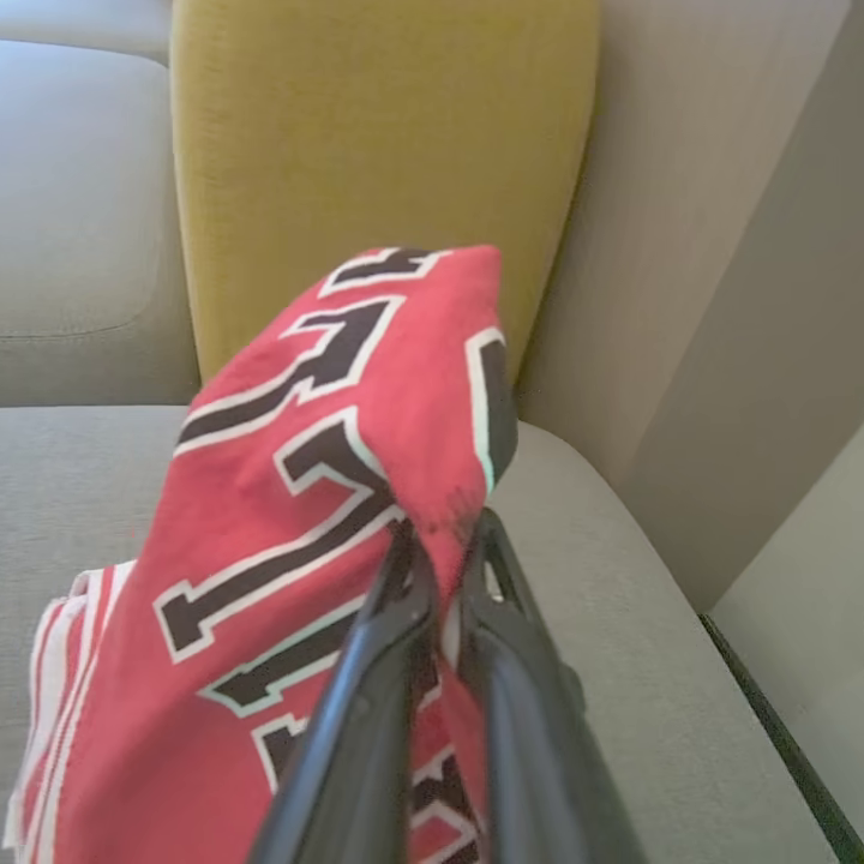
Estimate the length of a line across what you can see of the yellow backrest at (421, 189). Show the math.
Actual span ≈ 30.0 cm
Edges: (179, 189), (573, 189)
Span in the image = 573 - 179 = 394 px
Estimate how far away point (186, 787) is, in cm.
10.7
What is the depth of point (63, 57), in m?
1.071
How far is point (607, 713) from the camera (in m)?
0.287
